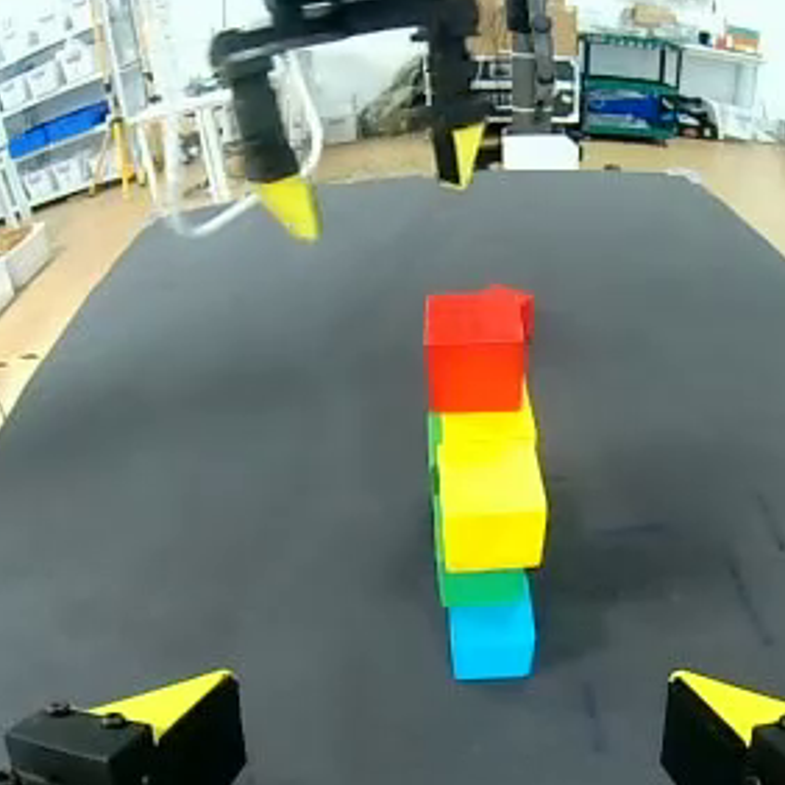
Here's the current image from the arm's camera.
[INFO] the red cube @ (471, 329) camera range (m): 0.18
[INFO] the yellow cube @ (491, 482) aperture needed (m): 0.03
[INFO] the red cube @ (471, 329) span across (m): 0.03
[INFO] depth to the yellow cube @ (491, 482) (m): 0.18
